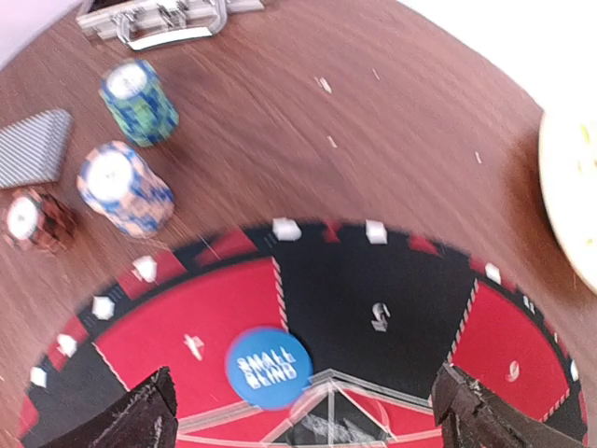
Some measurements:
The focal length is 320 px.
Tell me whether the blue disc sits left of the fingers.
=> yes
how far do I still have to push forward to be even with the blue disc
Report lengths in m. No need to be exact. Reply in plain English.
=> I'd say 0.06 meters.
